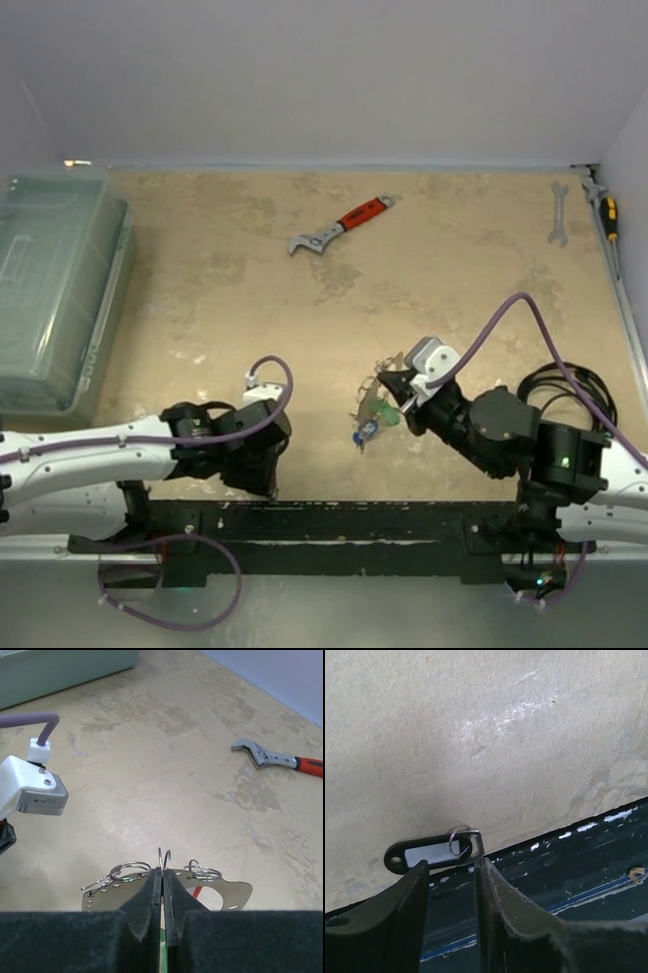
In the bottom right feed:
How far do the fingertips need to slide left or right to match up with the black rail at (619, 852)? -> I'd say 0.11 metres right.
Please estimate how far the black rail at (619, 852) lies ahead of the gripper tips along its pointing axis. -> 0.03 metres from the fingertips.
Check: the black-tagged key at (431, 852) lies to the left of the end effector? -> yes
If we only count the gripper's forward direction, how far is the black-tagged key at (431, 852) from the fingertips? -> Something like 0.01 metres.
